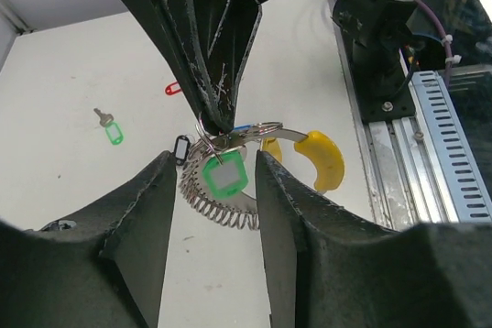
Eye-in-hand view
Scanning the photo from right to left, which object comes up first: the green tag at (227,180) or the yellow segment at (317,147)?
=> The yellow segment
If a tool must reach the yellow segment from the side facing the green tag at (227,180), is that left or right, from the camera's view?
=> Left
